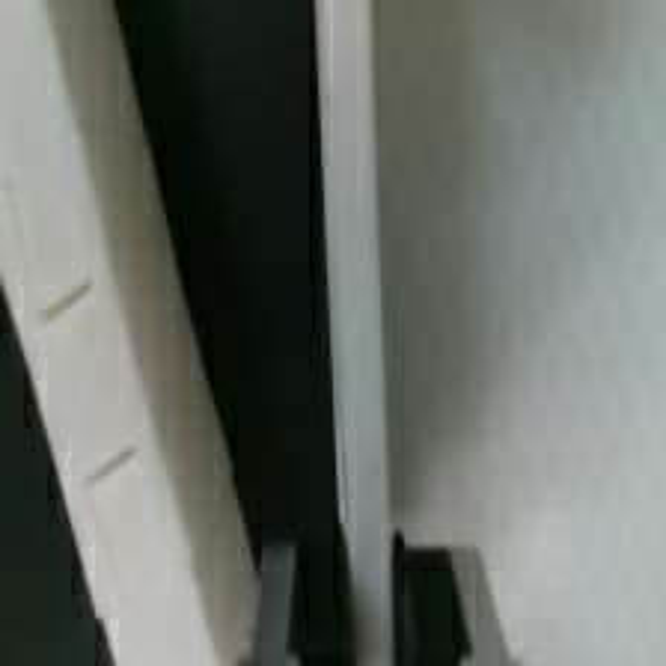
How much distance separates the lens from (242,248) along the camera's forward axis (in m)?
0.117

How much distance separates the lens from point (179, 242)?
0.118 m

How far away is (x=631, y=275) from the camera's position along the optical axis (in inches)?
4.35

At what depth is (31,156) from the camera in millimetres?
91

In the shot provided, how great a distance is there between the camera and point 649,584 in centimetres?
11.7

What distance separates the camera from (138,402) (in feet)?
0.307

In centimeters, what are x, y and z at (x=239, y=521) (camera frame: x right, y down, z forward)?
(-2.5, 2.8, 12.1)

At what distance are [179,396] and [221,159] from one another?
0.034 metres

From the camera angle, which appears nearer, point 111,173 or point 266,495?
point 111,173

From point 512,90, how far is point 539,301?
0.029 meters

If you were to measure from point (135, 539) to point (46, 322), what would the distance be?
30 millimetres

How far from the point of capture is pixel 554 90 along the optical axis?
10.8 cm

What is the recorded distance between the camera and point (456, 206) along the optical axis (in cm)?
11.2

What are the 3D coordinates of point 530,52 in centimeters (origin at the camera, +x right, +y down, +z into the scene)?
(4.4, -3.5, 10.7)

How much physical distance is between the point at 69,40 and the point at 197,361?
4.8 cm

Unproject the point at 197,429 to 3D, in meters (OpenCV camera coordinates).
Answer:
(-0.033, 0.013, 0.110)

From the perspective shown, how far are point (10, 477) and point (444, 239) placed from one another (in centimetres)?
11.9

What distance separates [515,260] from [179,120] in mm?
83

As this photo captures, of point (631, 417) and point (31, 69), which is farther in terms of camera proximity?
point (631, 417)

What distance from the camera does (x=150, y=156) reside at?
11.6cm
